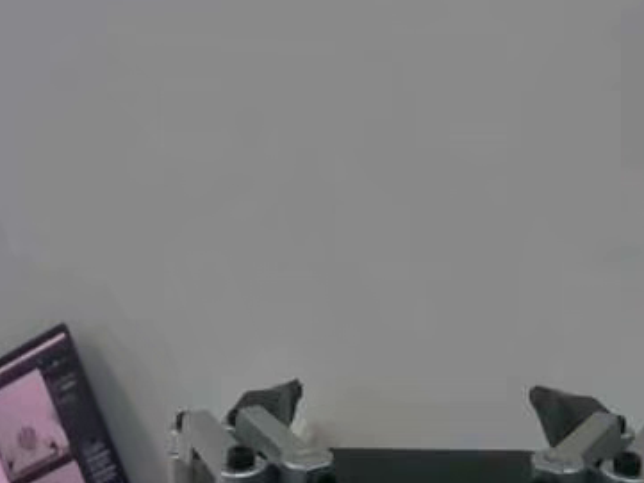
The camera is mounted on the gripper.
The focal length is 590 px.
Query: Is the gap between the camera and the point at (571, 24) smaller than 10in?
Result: No
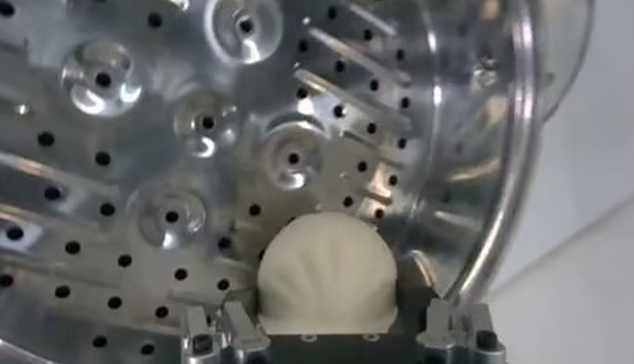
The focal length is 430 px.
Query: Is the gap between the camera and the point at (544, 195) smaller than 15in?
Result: No
